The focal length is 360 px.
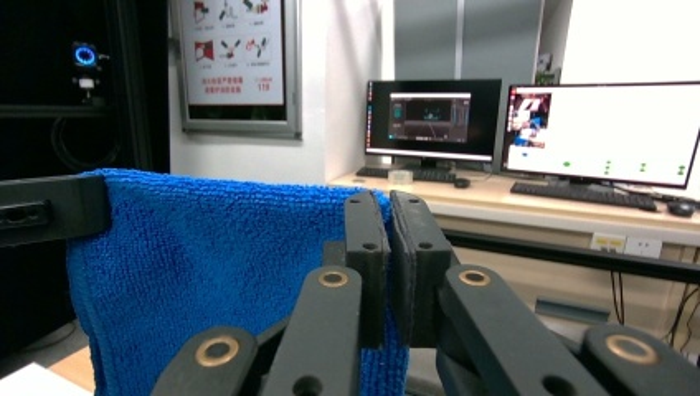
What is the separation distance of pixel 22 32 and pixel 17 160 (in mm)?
428

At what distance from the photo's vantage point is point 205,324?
0.153 metres

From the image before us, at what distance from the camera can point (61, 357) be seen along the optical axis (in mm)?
1587

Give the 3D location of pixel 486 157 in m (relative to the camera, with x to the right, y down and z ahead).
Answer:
(0.606, -0.177, 1.587)

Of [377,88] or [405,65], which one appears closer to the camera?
[377,88]

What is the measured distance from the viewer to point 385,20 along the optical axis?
1908 millimetres

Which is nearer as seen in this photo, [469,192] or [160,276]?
[160,276]

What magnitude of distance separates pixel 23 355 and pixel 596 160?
2.447m

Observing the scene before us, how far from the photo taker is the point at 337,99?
1489 millimetres

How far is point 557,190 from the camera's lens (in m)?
1.347

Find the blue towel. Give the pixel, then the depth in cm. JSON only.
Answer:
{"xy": [215, 273], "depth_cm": 14.2}

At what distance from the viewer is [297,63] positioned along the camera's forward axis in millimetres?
1388

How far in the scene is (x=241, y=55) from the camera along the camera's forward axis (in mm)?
1483

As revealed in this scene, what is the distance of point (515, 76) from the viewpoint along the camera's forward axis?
164.7cm

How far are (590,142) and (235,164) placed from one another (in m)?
1.462

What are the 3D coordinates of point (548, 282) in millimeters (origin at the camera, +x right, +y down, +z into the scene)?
(686, 294, 1227)

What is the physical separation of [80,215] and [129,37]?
1.494 meters

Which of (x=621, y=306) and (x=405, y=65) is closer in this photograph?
(x=621, y=306)
